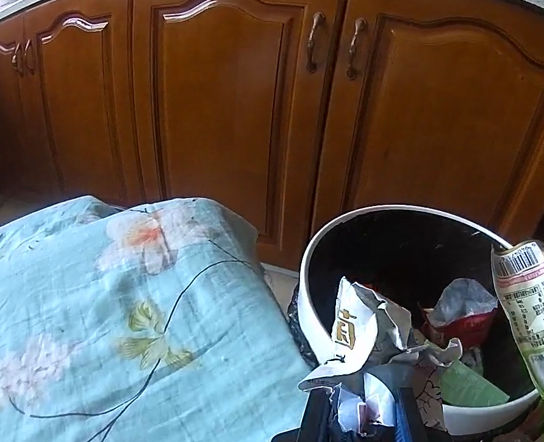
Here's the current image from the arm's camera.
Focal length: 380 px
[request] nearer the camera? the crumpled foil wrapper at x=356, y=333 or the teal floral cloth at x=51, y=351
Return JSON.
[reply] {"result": "crumpled foil wrapper"}
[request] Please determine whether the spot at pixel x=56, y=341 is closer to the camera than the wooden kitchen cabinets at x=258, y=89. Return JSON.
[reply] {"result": true}
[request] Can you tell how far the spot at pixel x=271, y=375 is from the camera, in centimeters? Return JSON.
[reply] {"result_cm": 20.4}
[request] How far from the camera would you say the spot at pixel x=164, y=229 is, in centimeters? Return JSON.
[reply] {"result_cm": 32.7}
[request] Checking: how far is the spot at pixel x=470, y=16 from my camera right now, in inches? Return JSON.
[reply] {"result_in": 19.0}
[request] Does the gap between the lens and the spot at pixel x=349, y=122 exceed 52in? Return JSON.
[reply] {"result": false}
